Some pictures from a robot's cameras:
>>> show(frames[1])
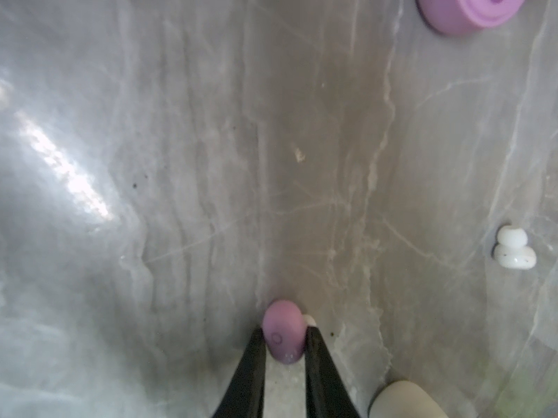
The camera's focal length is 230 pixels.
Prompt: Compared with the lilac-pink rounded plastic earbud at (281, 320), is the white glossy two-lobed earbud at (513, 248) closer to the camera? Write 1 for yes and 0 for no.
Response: 0

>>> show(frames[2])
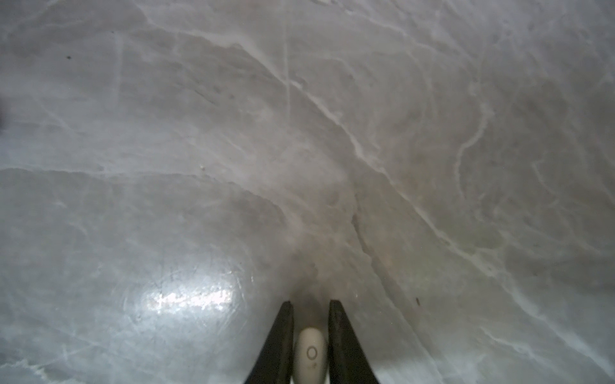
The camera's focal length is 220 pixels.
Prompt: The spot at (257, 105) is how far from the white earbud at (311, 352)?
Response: about 9.3 cm

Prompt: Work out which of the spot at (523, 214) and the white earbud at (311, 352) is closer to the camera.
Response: the white earbud at (311, 352)

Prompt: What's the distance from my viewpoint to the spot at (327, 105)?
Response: about 9.3 cm

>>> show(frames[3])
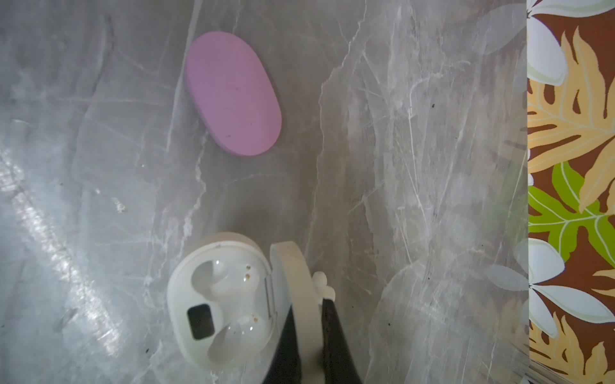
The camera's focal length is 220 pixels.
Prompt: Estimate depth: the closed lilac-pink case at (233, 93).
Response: about 11.1 cm

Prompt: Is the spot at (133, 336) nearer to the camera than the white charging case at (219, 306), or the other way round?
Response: the white charging case at (219, 306)

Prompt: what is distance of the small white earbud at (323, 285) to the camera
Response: about 17.0 cm

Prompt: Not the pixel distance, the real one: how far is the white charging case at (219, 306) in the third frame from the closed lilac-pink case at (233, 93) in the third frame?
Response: about 9.5 cm

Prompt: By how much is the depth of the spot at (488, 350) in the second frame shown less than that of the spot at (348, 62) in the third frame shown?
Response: 6.9 cm

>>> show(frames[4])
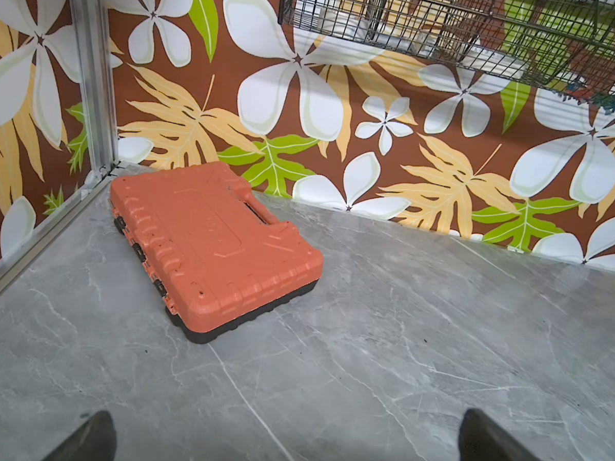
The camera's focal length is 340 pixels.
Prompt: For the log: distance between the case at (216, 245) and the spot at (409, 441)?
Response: about 28.5 cm

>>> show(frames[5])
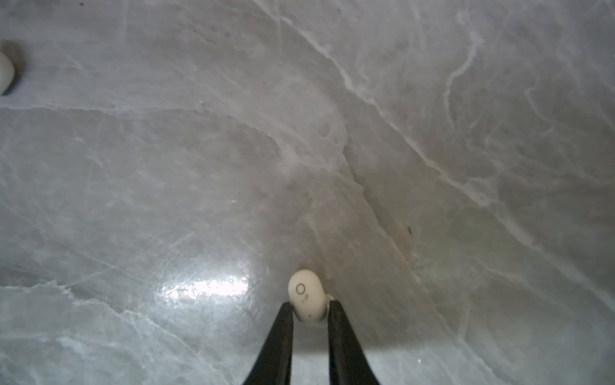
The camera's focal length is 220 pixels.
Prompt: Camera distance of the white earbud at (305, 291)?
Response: about 9.8 cm

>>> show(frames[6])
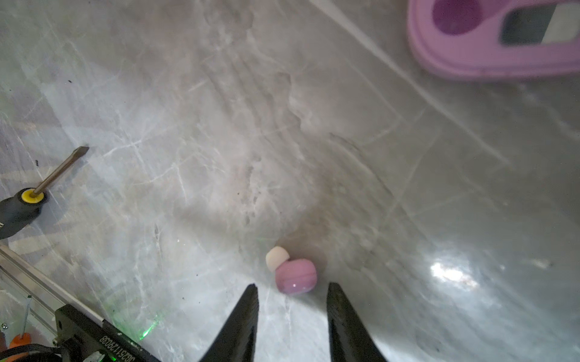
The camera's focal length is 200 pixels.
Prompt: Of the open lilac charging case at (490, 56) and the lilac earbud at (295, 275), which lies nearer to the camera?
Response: the open lilac charging case

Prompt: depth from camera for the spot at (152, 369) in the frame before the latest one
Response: about 10.8 cm

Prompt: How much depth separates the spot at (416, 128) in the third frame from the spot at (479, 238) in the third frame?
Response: about 9.5 cm

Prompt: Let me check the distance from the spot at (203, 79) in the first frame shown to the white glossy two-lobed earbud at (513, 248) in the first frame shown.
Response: about 17.2 cm

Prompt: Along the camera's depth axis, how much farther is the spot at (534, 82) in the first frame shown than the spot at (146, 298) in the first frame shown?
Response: about 3.6 cm

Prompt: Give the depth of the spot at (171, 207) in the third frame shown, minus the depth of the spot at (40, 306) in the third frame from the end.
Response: -23.0 cm

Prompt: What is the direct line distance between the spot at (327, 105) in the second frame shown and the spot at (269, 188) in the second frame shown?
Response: about 4.2 cm

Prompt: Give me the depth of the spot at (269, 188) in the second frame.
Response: about 9.4 cm

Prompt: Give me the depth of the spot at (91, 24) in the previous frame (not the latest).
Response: about 9.6 cm

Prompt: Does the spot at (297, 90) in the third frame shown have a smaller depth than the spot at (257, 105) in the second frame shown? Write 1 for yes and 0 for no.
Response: 0

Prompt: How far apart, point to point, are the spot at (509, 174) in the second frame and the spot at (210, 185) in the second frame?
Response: about 13.6 cm

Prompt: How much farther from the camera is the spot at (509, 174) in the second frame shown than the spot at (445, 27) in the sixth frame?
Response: 3.9 cm

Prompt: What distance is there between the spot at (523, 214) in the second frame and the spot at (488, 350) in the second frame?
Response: about 6.5 cm

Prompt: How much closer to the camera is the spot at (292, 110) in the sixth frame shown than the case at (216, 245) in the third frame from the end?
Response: 31.7 cm

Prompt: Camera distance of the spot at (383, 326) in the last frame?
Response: about 9.7 cm

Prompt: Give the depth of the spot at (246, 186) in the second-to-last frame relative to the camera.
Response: about 10.2 cm

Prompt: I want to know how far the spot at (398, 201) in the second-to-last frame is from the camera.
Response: about 10.4 cm

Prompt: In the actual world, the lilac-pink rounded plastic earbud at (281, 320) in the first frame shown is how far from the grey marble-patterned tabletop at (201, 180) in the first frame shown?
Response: about 5.4 cm

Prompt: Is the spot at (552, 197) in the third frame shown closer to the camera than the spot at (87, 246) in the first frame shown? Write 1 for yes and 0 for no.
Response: 0

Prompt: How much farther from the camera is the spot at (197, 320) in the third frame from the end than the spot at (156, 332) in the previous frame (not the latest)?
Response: 23.2 cm

